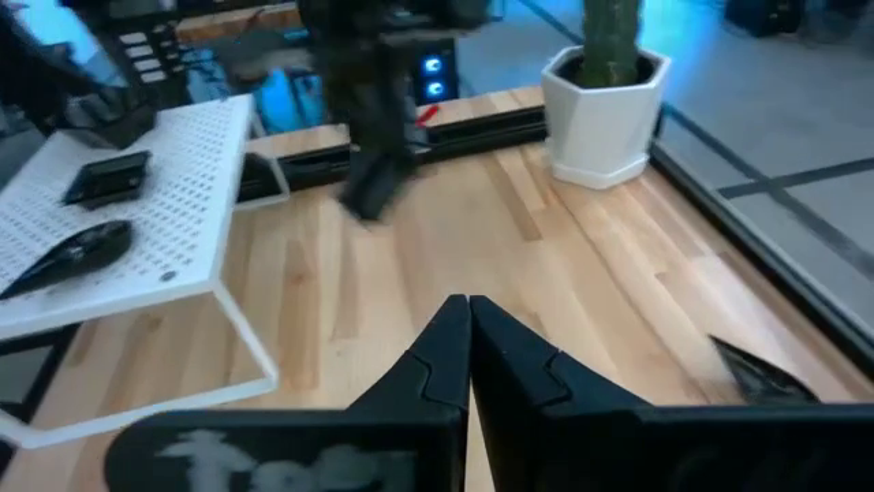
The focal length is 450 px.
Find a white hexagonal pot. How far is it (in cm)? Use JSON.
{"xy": [598, 118], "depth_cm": 49.6}
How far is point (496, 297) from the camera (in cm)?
46.0
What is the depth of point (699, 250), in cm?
47.4
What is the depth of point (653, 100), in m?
0.490
